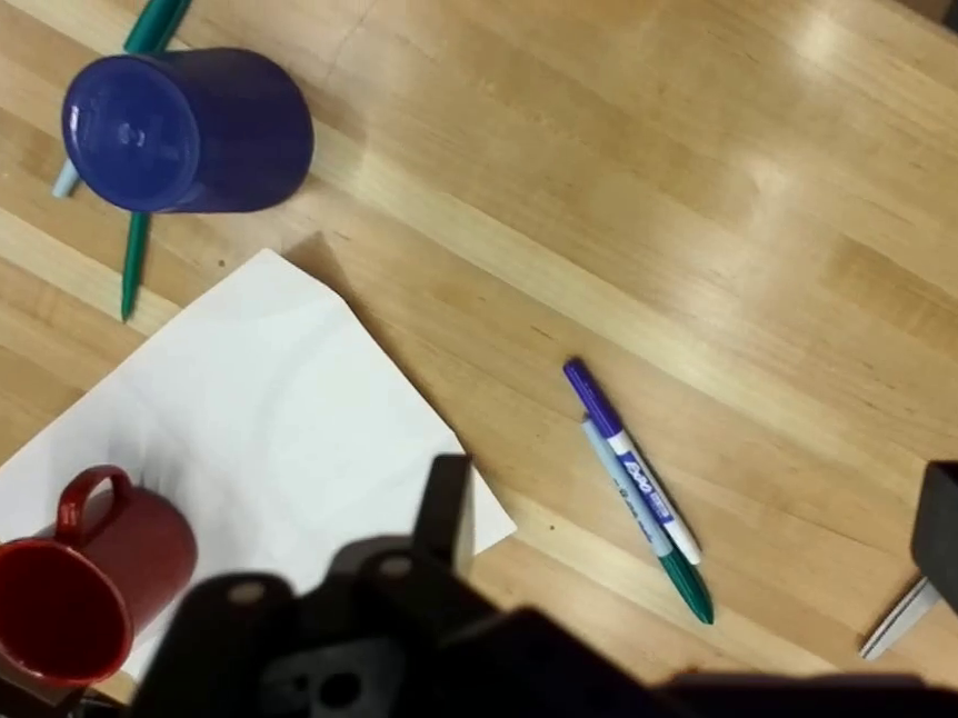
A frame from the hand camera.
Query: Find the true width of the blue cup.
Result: ~7.1 cm
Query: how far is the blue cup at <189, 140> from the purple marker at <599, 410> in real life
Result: ~23.1 cm
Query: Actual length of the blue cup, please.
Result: ~11.1 cm
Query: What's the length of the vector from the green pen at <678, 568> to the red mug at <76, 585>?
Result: ~35.5 cm
